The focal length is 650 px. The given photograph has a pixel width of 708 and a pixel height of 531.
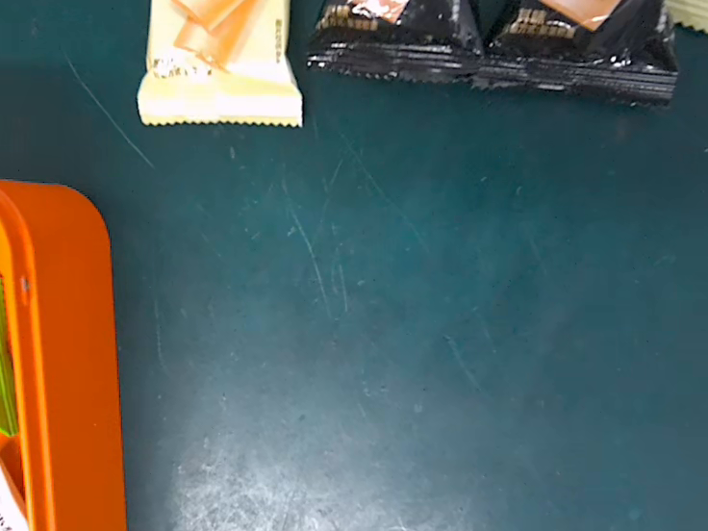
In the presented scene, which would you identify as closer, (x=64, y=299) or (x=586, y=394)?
(x=64, y=299)

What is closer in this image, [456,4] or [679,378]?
[456,4]

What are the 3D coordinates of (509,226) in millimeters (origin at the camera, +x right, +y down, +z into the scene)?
(46, -11, 222)

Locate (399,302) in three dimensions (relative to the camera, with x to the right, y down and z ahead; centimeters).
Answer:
(1.3, 1.2, 22.3)

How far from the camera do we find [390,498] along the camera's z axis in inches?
8.82

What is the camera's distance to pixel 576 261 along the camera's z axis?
223mm

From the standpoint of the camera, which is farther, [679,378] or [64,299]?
[679,378]

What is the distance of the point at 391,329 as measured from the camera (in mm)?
223

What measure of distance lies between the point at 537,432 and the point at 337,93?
0.400 feet

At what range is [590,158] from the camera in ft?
0.73

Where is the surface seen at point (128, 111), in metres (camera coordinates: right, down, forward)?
(-0.080, -0.051, 0.221)

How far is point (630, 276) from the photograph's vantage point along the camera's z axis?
0.732ft

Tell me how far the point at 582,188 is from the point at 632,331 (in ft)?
0.15

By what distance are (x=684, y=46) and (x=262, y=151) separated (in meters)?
0.13

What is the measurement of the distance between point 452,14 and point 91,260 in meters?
0.13

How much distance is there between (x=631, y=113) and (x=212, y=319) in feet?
0.47

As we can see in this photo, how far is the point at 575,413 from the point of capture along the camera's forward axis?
8.82 inches

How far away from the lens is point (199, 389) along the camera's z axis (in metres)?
0.22

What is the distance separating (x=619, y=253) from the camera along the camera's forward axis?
0.22m

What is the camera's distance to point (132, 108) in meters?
0.22

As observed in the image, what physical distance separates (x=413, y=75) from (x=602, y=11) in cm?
5.1
